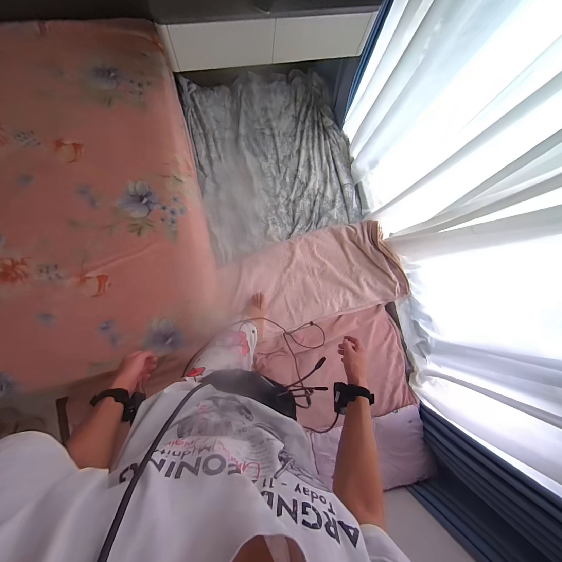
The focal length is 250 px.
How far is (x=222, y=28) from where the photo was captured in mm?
916

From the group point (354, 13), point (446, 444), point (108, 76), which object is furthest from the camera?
point (446, 444)

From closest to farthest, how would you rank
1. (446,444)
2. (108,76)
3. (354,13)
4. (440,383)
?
(354,13) < (108,76) < (446,444) < (440,383)

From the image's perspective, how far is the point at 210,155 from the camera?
1.52m

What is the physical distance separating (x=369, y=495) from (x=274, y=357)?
3.277ft

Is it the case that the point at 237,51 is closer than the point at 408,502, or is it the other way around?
the point at 237,51

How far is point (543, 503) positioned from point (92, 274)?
1727 millimetres

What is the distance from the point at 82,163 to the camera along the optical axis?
103.9 centimetres

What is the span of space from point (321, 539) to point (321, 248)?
1.37m

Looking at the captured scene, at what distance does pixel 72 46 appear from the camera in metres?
1.06

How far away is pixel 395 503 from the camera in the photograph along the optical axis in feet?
4.68

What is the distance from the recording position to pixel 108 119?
1065mm

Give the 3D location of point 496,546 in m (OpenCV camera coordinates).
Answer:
(0.804, 0.992, 0.945)

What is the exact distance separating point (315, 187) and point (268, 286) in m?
0.70

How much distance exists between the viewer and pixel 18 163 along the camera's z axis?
1019 mm

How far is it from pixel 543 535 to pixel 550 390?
46.8cm

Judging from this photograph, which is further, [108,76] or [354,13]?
[108,76]

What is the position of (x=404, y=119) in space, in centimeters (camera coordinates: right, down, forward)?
(56.1, -73.5, 114.8)

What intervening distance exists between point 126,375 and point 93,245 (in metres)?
0.66

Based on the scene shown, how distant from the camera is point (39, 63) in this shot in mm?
1058

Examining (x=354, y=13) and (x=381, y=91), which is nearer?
(x=354, y=13)

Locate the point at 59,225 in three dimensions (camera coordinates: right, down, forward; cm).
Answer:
(-85.7, -21.5, 98.1)

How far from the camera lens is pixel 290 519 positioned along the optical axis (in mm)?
251
